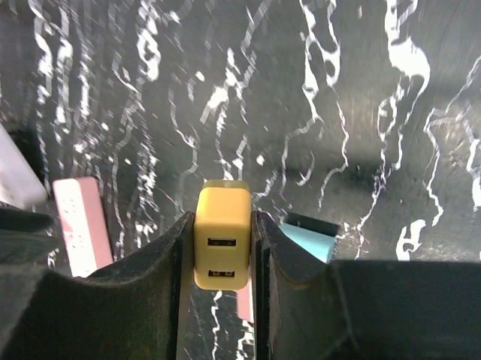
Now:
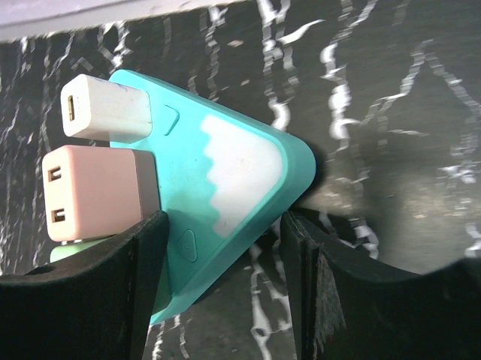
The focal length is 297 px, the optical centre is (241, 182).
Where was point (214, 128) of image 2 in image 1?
out of view
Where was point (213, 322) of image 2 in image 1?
[269, 89]
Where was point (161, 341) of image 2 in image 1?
[224, 113]
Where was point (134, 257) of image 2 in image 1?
on the gripper
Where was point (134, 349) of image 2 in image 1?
on the gripper
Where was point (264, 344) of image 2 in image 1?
[312, 99]
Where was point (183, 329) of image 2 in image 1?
[243, 100]
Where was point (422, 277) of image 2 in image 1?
on the gripper
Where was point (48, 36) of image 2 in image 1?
out of view
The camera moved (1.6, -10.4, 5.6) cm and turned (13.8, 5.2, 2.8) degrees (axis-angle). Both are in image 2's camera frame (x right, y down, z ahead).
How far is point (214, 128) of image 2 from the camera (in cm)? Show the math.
In image 1: out of view, so can't triangulate
Depth by eye ≈ 13.1 cm
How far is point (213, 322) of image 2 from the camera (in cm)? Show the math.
In image 1: (269, 89)
Lens distortion: small
Corrected for the turn = (269, 89) rotated by (-13.8, -5.2, -2.8) degrees = (239, 163)
Parallax in y = 163 - 322 = -159 px
Pixels from centre = 163 - 182 = -19 px
Depth = (focal length · move down - pixels from centre · move ahead) / parallax = (297 · (-10.4) - (-19) · 5.6) / (-159) = (-3088.8 - (-106.4)) / (-159) = -2982.4 / (-159) = 18.8 cm
